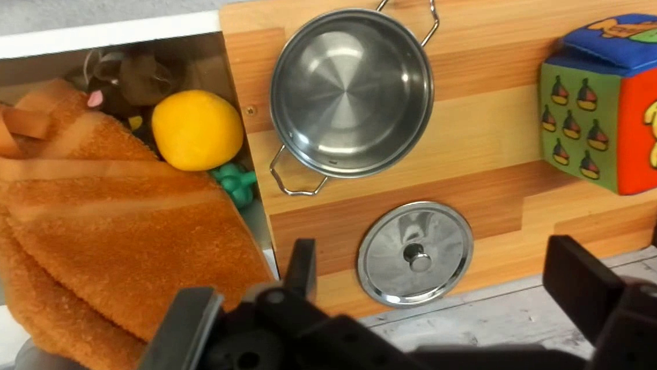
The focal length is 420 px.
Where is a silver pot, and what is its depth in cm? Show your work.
Position in the image: (351, 93)
Edges: (270, 96), (433, 99)
Span in the image = sqrt((433 - 270)^2 + (99 - 96)^2) = 163 px
Physical span: about 10.0 cm
Distance from the camera = focal length * physical span / span in the image = 420 * 10.0 / 163 = 25.8 cm
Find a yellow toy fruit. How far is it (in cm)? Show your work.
Position in the image: (196, 129)
Edges: (185, 91), (211, 169)
Span in the image = sqrt((211 - 185)^2 + (169 - 91)^2) = 82 px
Physical span: about 5.9 cm
Distance from the camera = focal length * physical span / span in the image = 420 * 5.9 / 82 = 30.2 cm
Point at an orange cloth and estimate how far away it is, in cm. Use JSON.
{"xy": [111, 248], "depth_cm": 28.3}
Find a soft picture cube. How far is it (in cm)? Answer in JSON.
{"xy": [638, 104], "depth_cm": 23.1}
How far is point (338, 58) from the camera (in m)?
0.255
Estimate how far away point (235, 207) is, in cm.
34.5
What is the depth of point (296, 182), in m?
0.303
